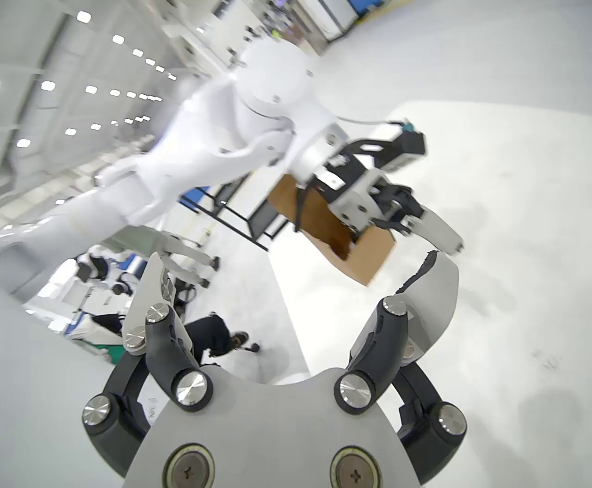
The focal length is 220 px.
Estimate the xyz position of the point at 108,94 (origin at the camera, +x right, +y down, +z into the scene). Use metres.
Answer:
(-3.704, -3.051, 4.526)

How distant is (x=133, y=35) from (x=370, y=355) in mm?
6522

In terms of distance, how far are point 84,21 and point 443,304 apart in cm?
577.0

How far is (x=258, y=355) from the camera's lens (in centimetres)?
156.3

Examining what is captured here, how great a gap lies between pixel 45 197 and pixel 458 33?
6390mm

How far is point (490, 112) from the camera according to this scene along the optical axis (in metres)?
0.383

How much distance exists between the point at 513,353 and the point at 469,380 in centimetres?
6.0

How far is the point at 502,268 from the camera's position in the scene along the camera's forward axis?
272 mm

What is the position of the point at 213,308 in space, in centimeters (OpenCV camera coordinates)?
(-78.4, 80.9, 250.9)

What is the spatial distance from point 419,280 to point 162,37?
6945 mm

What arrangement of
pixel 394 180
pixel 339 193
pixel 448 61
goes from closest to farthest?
pixel 339 193 < pixel 394 180 < pixel 448 61

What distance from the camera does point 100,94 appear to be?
14.286ft

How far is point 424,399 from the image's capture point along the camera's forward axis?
0.239ft

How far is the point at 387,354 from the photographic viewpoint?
0.063m

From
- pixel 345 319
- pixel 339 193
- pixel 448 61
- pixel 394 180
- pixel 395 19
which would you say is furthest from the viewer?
pixel 395 19

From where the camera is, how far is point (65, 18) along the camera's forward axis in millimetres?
2923

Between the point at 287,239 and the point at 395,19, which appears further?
the point at 395,19

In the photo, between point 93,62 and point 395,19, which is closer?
point 395,19

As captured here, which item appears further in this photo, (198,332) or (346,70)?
(346,70)

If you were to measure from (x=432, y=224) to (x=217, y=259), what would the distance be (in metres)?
3.190

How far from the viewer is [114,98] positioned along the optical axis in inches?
185.14

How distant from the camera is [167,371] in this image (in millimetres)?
65

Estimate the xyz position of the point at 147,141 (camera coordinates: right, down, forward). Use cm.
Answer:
(-341.1, -240.8, 551.0)
